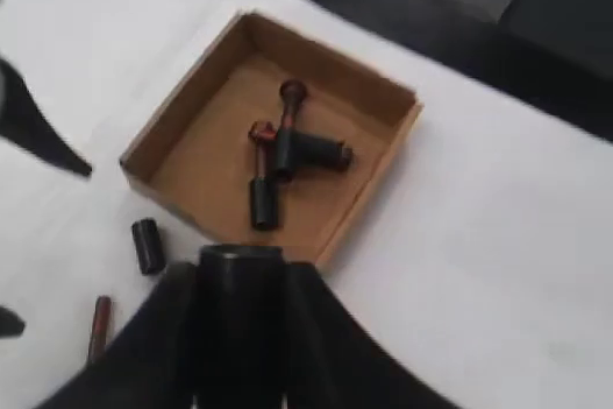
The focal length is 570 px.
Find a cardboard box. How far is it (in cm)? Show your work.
Position in the image: (190, 160)
Endpoints: (210, 237), (324, 46)
Size in pixels = sqrt((324 - 210)^2 + (237 - 46)^2) = 222 px
Physical size ≈ 16.3 cm
Distance from the camera = focal length * physical size / size in pixels = 570 * 16.3 / 222 = 41.9 cm
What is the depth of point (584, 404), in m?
0.347
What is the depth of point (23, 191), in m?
0.419
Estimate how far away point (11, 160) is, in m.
0.431
